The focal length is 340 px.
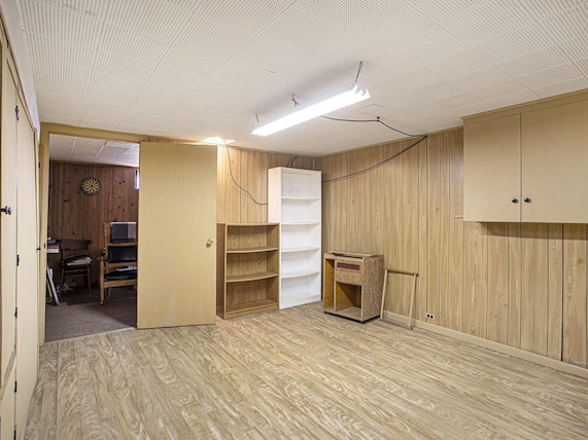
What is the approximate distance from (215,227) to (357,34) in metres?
3.08

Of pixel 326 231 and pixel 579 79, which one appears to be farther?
pixel 326 231

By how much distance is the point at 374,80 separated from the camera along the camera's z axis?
2.54 metres

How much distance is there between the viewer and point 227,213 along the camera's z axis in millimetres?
4998

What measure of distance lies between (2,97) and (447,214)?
3.94 meters

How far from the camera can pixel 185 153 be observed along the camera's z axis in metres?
4.29

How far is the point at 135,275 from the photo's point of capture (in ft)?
18.6

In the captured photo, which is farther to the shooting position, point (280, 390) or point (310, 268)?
point (310, 268)

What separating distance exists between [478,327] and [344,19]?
339 centimetres

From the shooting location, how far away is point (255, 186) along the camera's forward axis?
5257 millimetres

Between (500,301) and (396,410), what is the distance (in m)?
1.82

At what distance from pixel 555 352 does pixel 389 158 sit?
2819mm

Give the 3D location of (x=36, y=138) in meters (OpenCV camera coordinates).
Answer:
(-2.37, -0.76, 3.25)

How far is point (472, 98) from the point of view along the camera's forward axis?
2.86 metres

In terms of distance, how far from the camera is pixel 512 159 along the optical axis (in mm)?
3041

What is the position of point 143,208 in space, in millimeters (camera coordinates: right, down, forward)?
(-1786, -141, 4150)

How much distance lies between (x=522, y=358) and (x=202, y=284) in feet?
11.8

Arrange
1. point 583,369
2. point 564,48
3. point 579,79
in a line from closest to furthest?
point 564,48 → point 579,79 → point 583,369

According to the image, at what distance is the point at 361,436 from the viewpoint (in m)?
2.14

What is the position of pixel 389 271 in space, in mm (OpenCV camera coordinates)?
(1301, 705, 4586)

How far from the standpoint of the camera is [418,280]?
428 cm

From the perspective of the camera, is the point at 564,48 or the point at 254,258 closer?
the point at 564,48

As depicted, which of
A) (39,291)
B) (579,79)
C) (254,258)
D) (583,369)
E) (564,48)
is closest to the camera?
(564,48)
